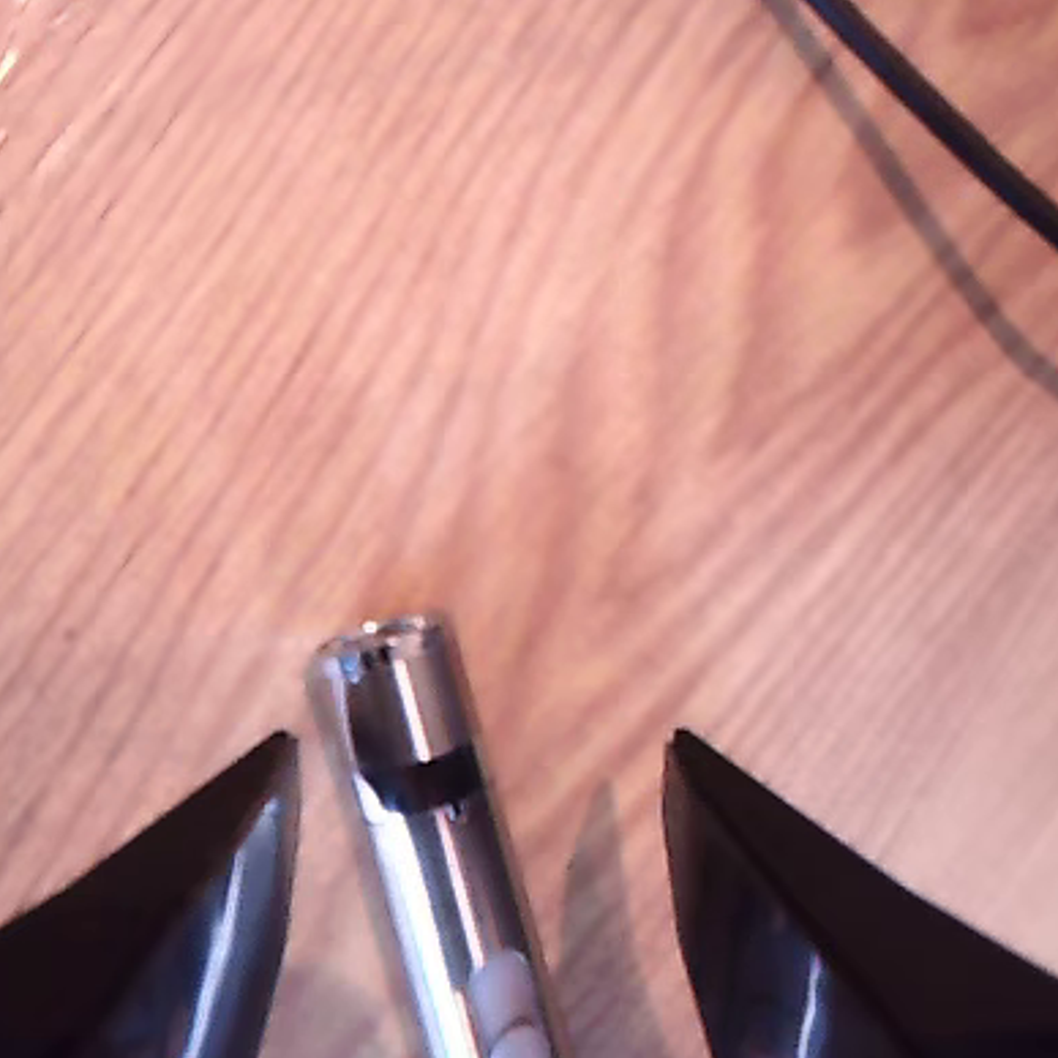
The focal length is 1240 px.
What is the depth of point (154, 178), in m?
0.145
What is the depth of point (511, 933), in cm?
14.0
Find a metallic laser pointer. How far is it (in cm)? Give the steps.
Location: (440, 901)
Opposite edges: (384, 917), (516, 880)
Size in the image = sqrt((516 - 384)**2 + (917 - 880)**2) = 137 px
Actual size ~ 1.6 cm
Distance from the camera = focal length * actual size / size in the image = 1240 * 1.6 / 137 = 14.5 cm
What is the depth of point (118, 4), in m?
0.144
